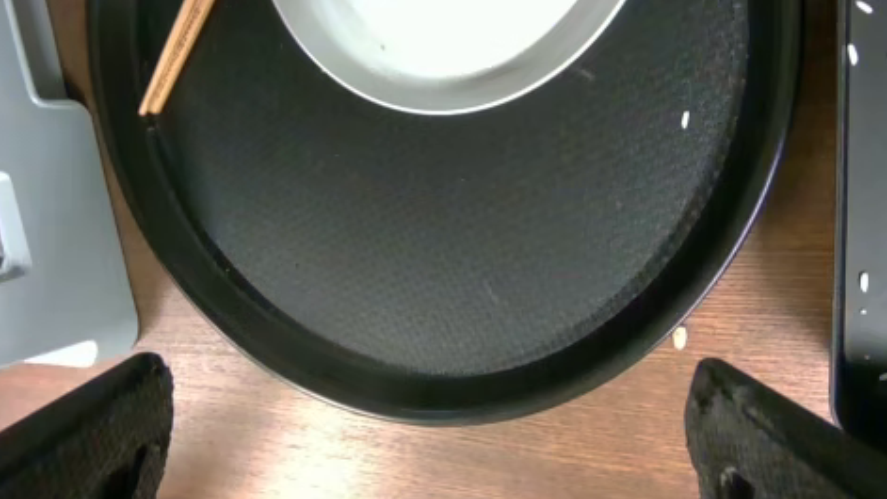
end effector approach distance the black tray @ [445, 266] - 185mm
left/right shift for the black tray @ [445, 266] - right: 9mm
